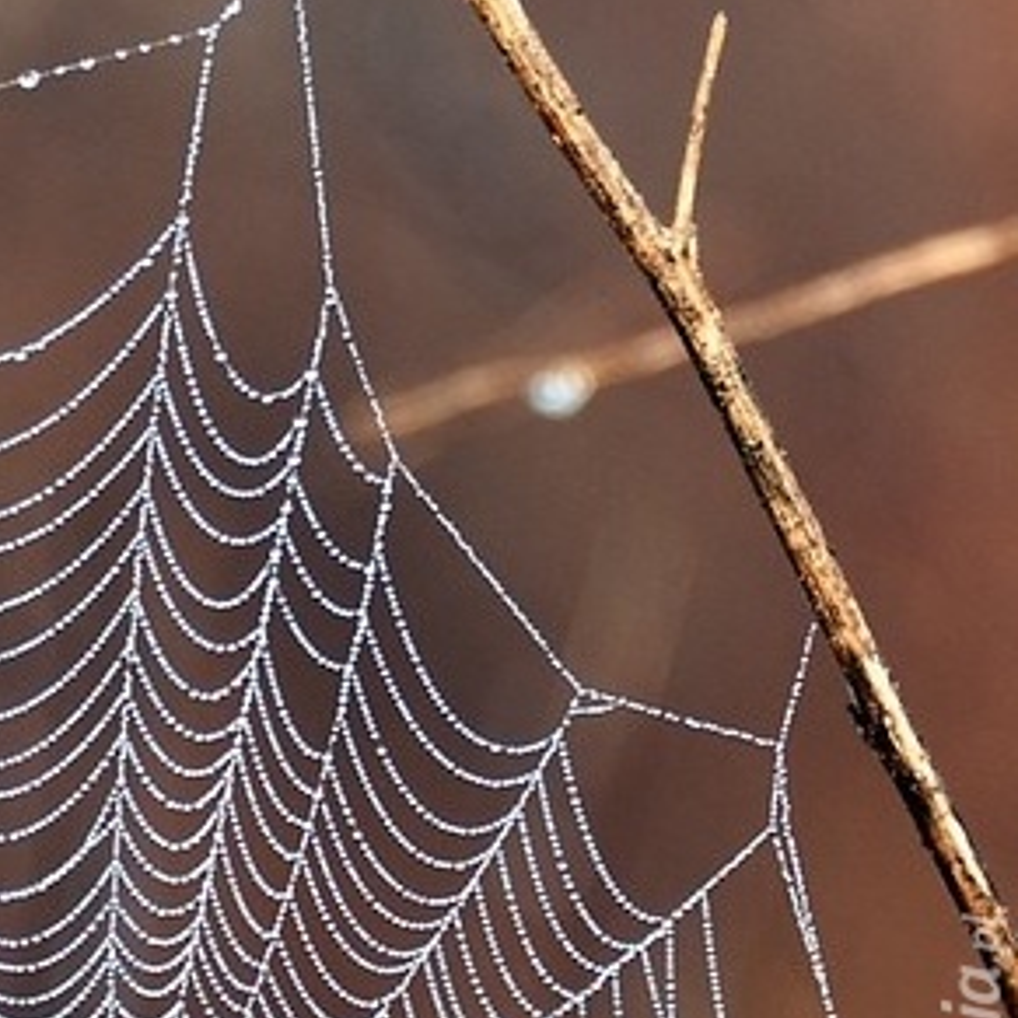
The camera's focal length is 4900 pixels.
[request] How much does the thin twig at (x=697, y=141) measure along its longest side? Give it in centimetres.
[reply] ~2.9 cm
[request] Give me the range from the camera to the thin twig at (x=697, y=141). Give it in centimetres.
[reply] ~55.0 cm
